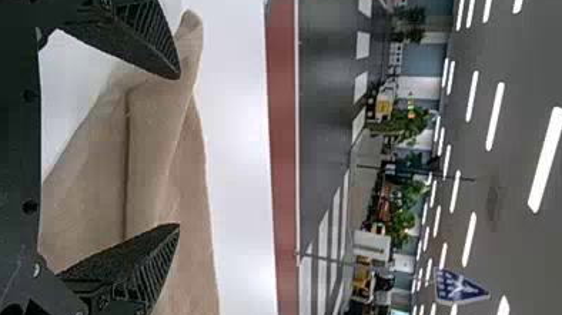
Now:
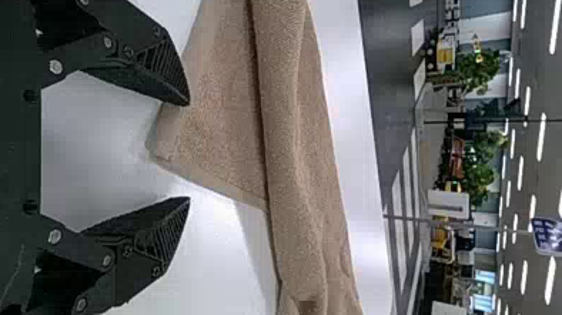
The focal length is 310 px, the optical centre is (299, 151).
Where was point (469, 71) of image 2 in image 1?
[402, 124]
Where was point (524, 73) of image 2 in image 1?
[447, 132]
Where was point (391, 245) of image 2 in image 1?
[312, 285]
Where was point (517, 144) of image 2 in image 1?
[436, 194]
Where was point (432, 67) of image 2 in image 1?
[371, 115]
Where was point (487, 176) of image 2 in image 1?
[409, 220]
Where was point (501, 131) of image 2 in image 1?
[425, 181]
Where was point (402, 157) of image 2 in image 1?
[333, 197]
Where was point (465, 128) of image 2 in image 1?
[395, 174]
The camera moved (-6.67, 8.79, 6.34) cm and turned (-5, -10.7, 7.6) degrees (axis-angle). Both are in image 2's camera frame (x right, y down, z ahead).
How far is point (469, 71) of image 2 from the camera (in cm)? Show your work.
Match in image 1: (402, 124)
Lens distortion: small
With the camera's turn undone = (402, 124) rotated by (5, 10.7, -7.6) degrees = (466, 74)
Shift in x = 466 − 469 = -3 px, too small to triangulate
Estimated depth ≈ 810.6 cm
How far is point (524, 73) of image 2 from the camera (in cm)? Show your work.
Match in image 1: (447, 132)
Lens distortion: small
With the camera's turn undone = (447, 132) rotated by (5, 10.7, -7.6) degrees = (522, 74)
Shift in x = 522 − 524 = -2 px, too small to triangulate
Estimated depth ≈ 974.1 cm
